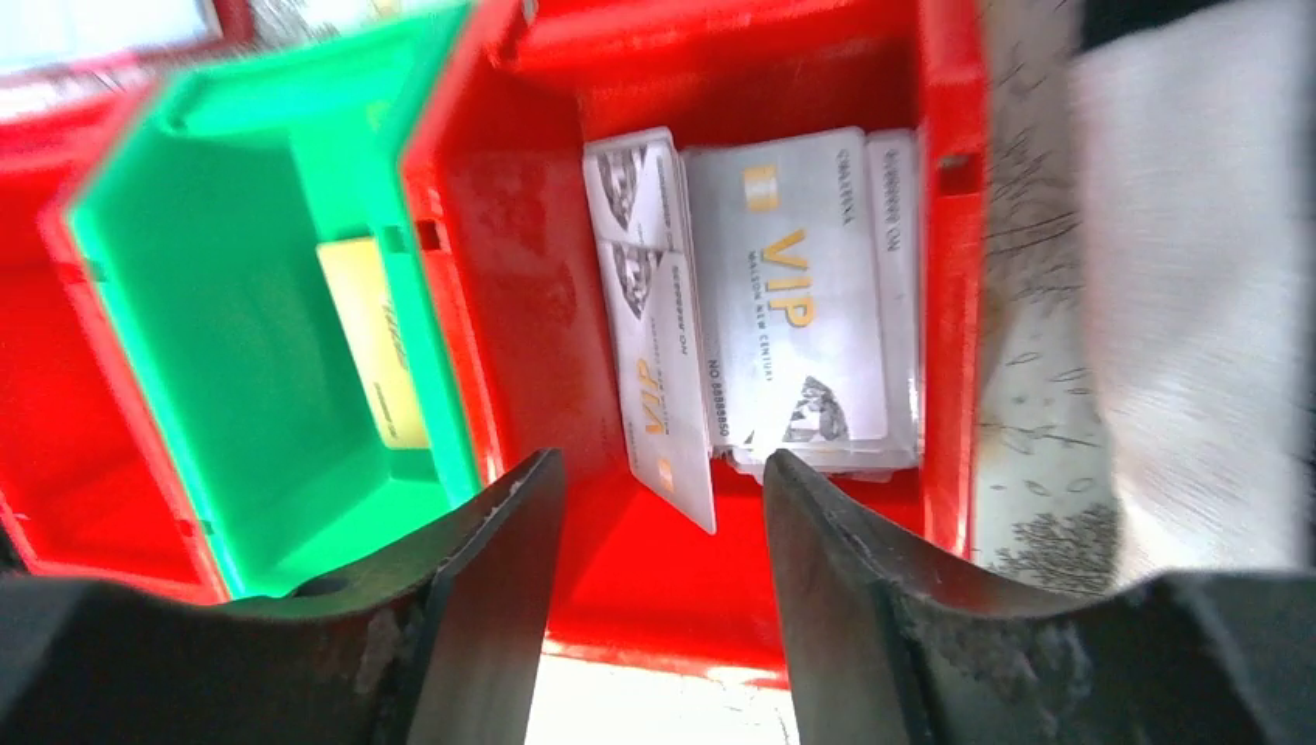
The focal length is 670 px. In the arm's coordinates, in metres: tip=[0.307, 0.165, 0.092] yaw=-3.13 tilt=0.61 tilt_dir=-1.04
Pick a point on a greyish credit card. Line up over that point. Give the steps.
Greyish credit card: at (779, 193)
Going straight down, the gripper lands at: (725, 377)
Gap right in the image ≈ 0.014 m
Gap up in the image ≈ 0.054 m
Image right, in the arm's axes = (cos(yaw), sin(yaw)) = (cos(-3.13), sin(-3.13)) = (-1.000, -0.012)
Image up, in the arm's axes = (-sin(yaw), cos(yaw)) = (0.012, -1.000)
Move = gap right · image right + gap up · image up = 0.014 · (-1.000, -0.012) + 0.054 · (0.012, -1.000) = (-0.013, -0.054) m
Goal = tip + move = (0.307, 0.165) + (-0.013, -0.054) = (0.294, 0.111) m
Length of the move = √((-0.013)² + (-0.054)²) = 0.056 m
Lined up to begin with (within 0.02 m)? 0.056 ≥ 0.02, so no
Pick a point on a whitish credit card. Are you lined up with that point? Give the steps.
Whitish credit card: at (632, 169)
Going straight down, the gripper lands at: (725, 377)
Gap right in the image ≈ -0.027 m
Gap up in the image ≈ 0.059 m
Image right, in the arm's axes = (cos(yaw), sin(yaw)) = (cos(-3.13), sin(-3.13)) = (-1.000, -0.012)
Image up, in the arm's axes = (-sin(yaw), cos(yaw)) = (0.012, -1.000)
Move = gap right · image right + gap up · image up = -0.027 · (-1.000, -0.012) + 0.059 · (0.012, -1.000) = (0.028, -0.059) m
Goal = tip + move = (0.307, 0.165) + (0.028, -0.059) = (0.335, 0.106) m
Length of the move = √(0.028² + (-0.059)²) = 0.065 m
Lined up (within 0.02 m)? 0.065 ≥ 0.02, so no
